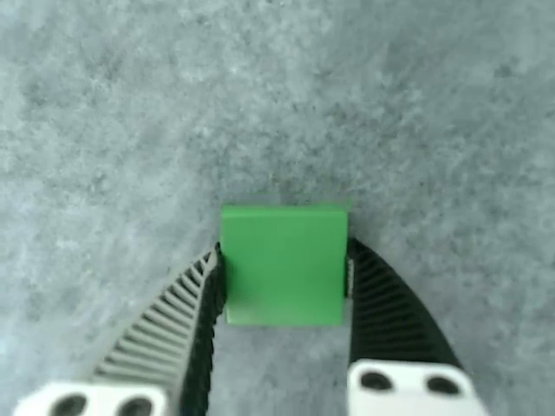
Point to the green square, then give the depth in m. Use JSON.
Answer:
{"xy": [284, 265], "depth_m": 0.116}

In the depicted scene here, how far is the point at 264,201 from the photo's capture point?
0.416 ft

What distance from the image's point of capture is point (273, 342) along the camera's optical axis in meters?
0.13

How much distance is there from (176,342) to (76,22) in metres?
0.09

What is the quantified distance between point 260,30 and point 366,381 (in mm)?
93

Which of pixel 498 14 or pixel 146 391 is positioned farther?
pixel 498 14

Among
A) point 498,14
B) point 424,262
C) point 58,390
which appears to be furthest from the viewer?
point 424,262

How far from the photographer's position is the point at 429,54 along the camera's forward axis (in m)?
0.11

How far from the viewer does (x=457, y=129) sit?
118 mm

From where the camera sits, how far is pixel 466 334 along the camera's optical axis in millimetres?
140

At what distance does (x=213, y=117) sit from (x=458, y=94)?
0.07 m

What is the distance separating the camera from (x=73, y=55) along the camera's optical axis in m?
0.11

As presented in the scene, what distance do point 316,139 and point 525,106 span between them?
0.06m

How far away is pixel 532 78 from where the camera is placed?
11.4cm

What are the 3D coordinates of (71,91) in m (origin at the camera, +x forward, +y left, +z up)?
(0.117, 0.059, 0.034)

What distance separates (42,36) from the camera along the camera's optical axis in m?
0.11

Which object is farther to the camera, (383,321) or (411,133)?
(411,133)

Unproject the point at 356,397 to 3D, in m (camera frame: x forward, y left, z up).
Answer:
(0.070, -0.015, -0.034)
